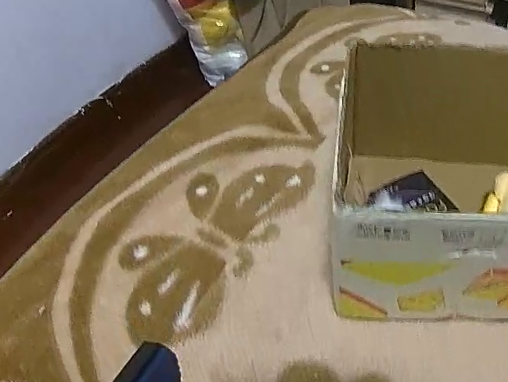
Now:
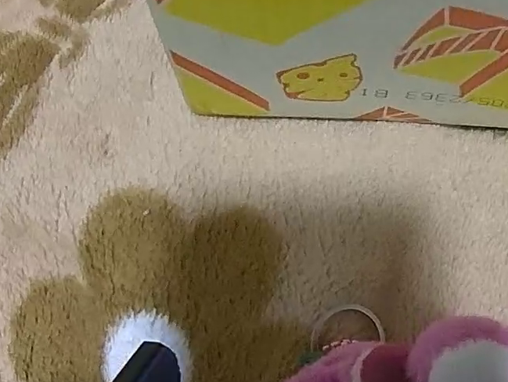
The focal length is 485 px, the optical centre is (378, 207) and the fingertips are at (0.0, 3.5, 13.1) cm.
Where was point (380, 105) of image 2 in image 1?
[451, 312]
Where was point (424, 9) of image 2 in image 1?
[480, 269]
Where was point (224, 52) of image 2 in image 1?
[371, 288]
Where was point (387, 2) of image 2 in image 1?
[461, 268]
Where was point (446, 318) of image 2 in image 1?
out of view
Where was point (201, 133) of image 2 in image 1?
[344, 328]
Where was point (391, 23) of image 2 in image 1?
[462, 276]
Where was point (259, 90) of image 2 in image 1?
[384, 306]
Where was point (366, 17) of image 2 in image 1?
[450, 274]
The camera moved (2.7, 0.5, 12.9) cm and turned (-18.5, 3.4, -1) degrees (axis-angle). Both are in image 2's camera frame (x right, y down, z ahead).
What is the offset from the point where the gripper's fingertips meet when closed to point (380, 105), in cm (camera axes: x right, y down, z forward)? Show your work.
Match in image 1: (451, 312)
Lens distortion: too large to triangulate
Depth ≈ 16.6 cm
Right of the camera = (x - centre x) · depth / focal length = (380 - 378) · 16.6 / 485 = 0.1 cm
Down from the camera = (y - centre y) · depth / focal length = (105 - 207) · 16.6 / 485 = -3.5 cm
Offset = (right, down, depth) - fingertips = (0.1, -3.5, 16.6) - (0.0, 3.5, 13.1) = (0.1, -7.0, 3.5) cm
Between the fingers? no
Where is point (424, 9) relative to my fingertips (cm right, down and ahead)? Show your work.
Match in image 1: (480, 269)
Lens distortion: too large to triangulate
Depth ≈ 12.0 cm
Right of the camera ≈ 1.2 cm
Down from the camera ≈ -5.2 cm
Offset = (right, down, depth) - fingertips = (1.2, -5.2, 12.0) - (0.0, 3.5, 13.1) = (1.2, -8.7, -1.1) cm
Between the fingers? no
